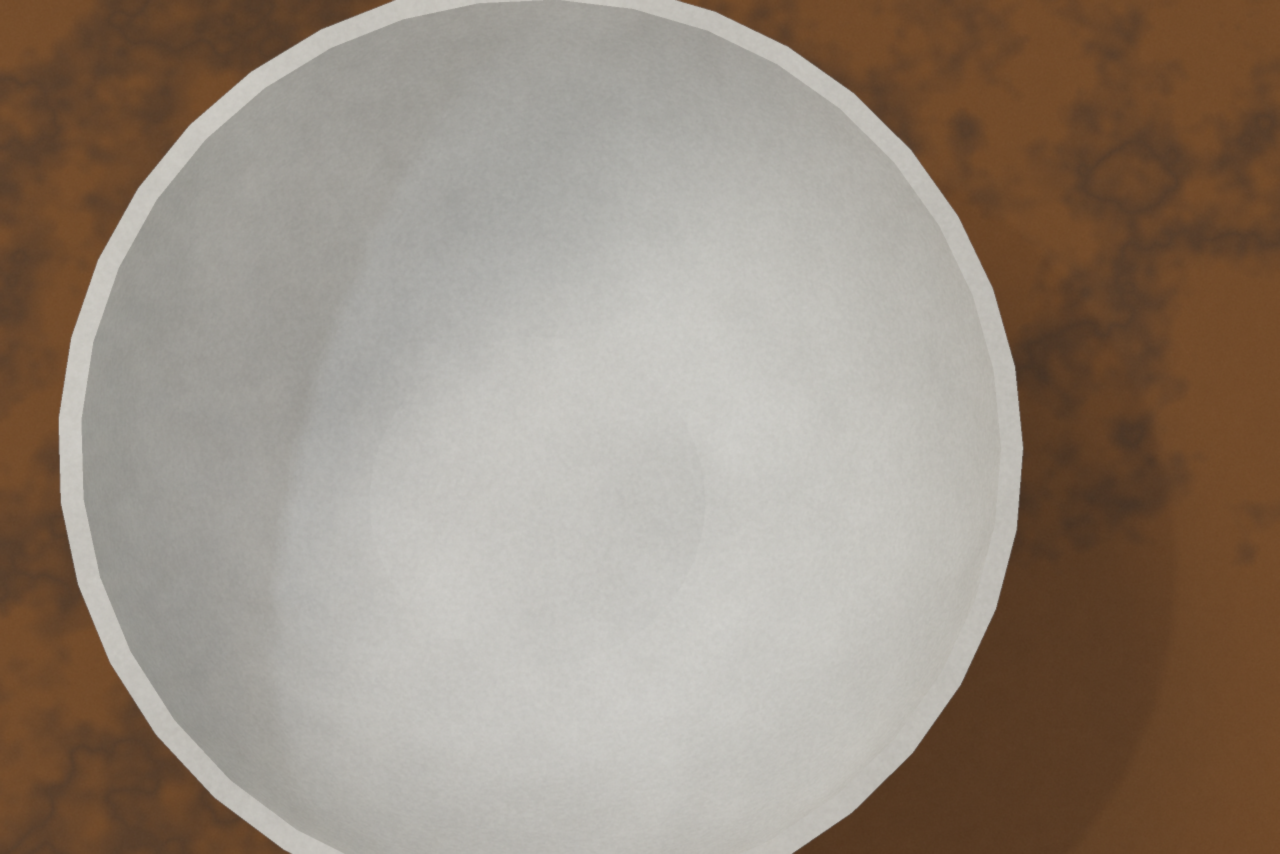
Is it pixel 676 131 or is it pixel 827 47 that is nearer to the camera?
pixel 676 131

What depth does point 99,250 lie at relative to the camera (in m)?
0.438

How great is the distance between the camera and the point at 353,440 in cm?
42.9

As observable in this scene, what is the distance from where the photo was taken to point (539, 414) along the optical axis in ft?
1.419

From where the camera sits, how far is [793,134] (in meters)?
0.409

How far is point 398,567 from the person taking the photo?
426mm

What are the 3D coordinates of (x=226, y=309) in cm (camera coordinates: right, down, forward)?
(-6.1, -1.7, 41.5)

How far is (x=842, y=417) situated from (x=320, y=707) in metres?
0.088

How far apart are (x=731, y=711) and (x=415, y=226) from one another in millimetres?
87

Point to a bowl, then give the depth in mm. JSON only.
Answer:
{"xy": [540, 439], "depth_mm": 432}

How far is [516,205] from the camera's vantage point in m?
0.431

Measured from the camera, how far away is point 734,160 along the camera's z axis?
41.9 centimetres

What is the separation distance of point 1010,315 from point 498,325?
8.0 cm

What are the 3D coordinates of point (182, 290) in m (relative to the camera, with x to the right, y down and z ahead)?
(-0.066, -0.020, 0.406)

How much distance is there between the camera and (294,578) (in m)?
0.421

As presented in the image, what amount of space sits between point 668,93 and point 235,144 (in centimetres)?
6.4

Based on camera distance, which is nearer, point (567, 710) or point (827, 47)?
point (567, 710)
